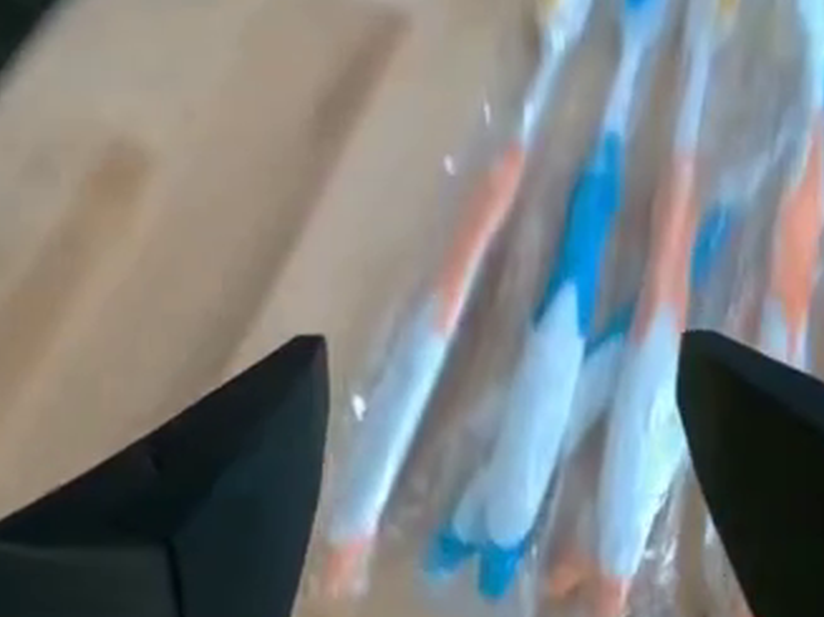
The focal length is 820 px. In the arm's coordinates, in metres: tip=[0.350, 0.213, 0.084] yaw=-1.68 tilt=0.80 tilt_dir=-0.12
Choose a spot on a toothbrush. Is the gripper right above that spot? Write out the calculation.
Toothbrush: pixel (409, 376)
Going straight down, the gripper lands at: (481, 454)
Offset right in the image ≈ -0.016 m
Offset up in the image ≈ 0.017 m
Image right, in the arm's axes = (cos(yaw), sin(yaw)) = (cos(-1.68), sin(-1.68)) = (-0.109, -0.994)
Image up, in the arm's axes = (-sin(yaw), cos(yaw)) = (0.994, -0.109)
Move = offset right × image right + offset up × image up = -0.016 × (-0.109, -0.994) + 0.017 × (0.994, -0.109) = (0.019, 0.014) m
Target = tip + move = (0.350, 0.213) + (0.019, 0.014) = (0.369, 0.227) m
Distance to move = √(0.019² + 0.014²) = 0.024 m
Lined up (within 0.02 m)? 0.024 ≥ 0.02, so no
